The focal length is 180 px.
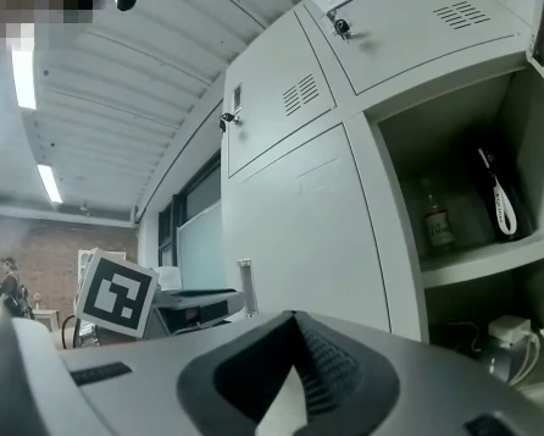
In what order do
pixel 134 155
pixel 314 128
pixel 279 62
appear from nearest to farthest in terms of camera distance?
pixel 314 128
pixel 279 62
pixel 134 155

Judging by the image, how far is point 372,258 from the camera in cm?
17.6

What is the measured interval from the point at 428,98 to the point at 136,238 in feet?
16.82

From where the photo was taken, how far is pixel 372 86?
0.19 m

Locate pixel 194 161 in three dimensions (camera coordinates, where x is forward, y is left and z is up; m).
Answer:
(2.368, 1.046, 0.748)

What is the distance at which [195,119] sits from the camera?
1.83 meters

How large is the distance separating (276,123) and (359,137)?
16.5 cm

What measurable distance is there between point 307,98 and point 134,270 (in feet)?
1.07

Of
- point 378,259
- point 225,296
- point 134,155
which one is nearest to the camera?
point 378,259

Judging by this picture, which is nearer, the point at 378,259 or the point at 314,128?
the point at 378,259

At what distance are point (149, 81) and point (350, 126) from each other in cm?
211.0

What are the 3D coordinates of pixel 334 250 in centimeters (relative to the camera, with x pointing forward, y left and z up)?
(20.9, -7.4, -4.0)

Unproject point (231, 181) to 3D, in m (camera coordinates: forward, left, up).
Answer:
(0.390, 0.088, 0.078)

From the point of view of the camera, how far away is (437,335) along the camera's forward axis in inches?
11.23

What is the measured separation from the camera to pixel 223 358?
5.3 centimetres

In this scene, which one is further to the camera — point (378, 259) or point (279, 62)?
point (279, 62)

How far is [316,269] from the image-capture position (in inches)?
8.80

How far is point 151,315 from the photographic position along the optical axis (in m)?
0.16

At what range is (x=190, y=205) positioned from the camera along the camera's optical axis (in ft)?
9.26

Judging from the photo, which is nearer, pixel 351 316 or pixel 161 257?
pixel 351 316

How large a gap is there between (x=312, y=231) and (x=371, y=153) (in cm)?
12.1

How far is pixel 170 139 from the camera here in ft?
7.35

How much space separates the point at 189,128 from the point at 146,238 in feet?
8.39
